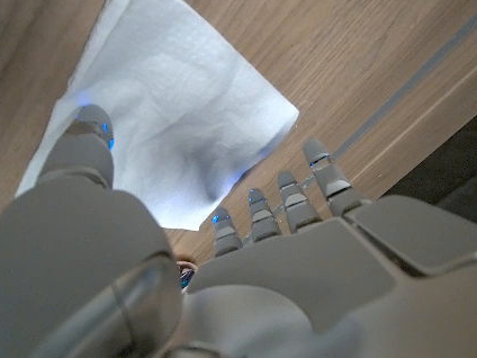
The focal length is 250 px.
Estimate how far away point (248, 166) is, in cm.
22.1
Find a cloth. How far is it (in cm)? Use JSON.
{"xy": [172, 106], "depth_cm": 15.0}
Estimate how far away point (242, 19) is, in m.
0.139
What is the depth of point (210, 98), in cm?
15.8
